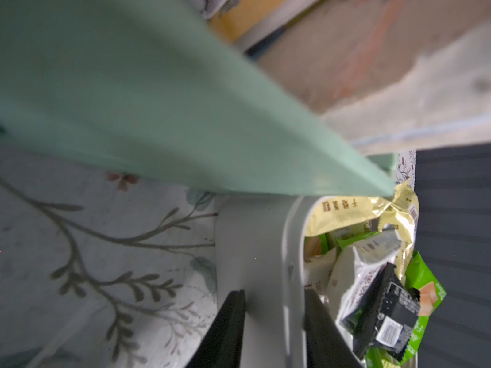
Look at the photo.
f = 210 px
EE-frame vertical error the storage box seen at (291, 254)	up 27 mm
